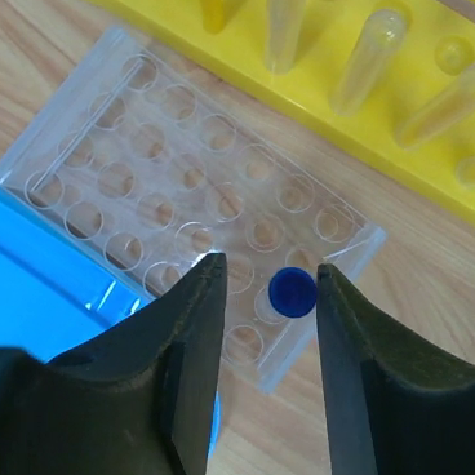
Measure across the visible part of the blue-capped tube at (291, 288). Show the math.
Actual size ≈ 1.4 cm
Edges: (291, 267), (291, 318)
Size in pixels = 318 - 267 = 51 px
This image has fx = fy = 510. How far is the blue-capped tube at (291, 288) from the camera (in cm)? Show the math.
Depth = focal length × actual size / size in pixels = 510 × 1.4 / 51 = 14.0 cm
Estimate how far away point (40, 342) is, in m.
0.21
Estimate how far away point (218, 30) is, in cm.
21.3
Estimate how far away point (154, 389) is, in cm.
6.9
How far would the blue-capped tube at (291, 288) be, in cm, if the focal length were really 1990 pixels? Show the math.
Depth = focal length × actual size / size in pixels = 1990 × 1.4 / 51 = 54.6 cm
